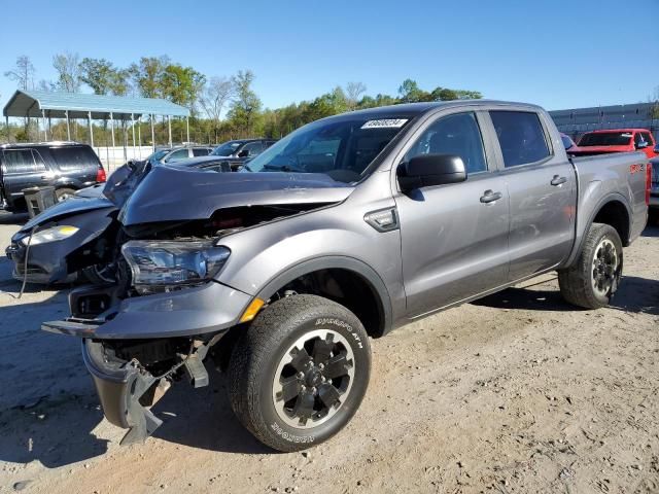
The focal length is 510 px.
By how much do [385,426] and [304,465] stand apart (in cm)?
57

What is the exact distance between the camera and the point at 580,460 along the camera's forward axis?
2.60 meters

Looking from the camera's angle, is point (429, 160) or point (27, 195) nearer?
point (429, 160)

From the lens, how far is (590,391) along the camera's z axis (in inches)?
129

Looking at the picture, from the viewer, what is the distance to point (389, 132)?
3396 mm

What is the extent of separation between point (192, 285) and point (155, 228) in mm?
441

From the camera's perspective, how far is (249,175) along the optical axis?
282cm

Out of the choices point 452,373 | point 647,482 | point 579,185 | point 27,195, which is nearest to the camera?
point 647,482

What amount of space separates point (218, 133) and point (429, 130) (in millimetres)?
58833

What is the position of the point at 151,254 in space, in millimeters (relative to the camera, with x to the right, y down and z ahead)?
(-867, 38, 2484)

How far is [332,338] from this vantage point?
9.12ft

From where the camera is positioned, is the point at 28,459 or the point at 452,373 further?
the point at 452,373

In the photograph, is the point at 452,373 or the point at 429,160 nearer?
the point at 429,160

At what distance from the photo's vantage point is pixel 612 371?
357cm

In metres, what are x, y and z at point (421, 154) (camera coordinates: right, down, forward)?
(0.58, -0.58, 3.18)

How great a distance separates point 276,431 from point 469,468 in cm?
100

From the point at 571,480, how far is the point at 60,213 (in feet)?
17.5

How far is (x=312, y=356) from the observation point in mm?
2766

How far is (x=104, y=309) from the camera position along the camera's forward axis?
299cm

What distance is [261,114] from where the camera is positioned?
2360 inches

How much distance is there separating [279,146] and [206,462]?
2.43 meters

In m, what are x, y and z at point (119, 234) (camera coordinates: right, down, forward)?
(-1.43, -0.09, 3.48)

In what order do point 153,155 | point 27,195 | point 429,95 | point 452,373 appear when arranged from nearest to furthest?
1. point 452,373
2. point 27,195
3. point 153,155
4. point 429,95
